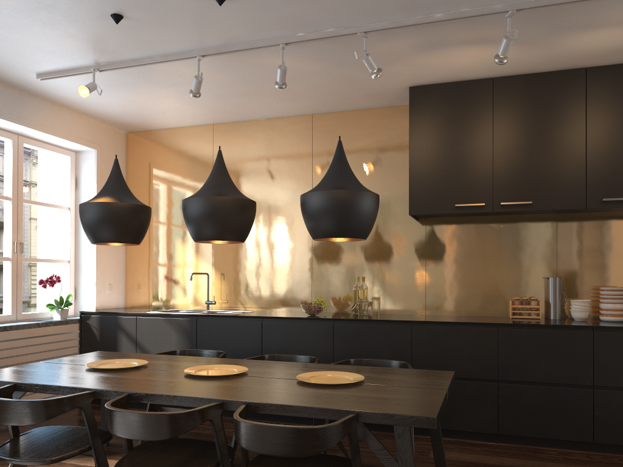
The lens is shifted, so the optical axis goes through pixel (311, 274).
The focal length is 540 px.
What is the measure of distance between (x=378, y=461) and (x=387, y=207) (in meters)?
2.32

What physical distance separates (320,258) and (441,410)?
9.79 feet

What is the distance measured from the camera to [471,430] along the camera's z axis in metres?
4.00

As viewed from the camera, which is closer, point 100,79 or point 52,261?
point 100,79

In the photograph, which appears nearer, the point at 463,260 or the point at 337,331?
the point at 337,331

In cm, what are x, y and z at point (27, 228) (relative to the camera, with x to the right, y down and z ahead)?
(-2864, -453, 5417)

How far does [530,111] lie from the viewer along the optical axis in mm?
4101

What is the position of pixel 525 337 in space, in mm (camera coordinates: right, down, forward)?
(1545, 457, 3886)

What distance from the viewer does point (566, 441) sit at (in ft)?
12.6

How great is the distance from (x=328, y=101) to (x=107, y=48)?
190 centimetres

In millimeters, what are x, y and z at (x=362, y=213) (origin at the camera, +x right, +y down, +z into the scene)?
(248, -298, 2632)

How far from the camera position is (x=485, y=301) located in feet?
15.3

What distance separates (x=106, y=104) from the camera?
491 cm

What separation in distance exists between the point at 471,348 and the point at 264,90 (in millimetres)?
2676

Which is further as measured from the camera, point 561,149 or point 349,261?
point 349,261

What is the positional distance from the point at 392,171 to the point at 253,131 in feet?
4.84

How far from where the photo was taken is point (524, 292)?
4544 millimetres

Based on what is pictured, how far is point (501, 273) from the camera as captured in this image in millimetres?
4609

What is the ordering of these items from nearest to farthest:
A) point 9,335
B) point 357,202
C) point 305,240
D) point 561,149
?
point 357,202, point 561,149, point 9,335, point 305,240

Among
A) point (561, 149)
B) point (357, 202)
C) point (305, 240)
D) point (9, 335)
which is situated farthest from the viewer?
point (305, 240)

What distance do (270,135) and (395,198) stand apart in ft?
4.61

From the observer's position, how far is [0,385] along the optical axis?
2.77 metres

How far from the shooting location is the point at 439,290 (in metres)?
4.77
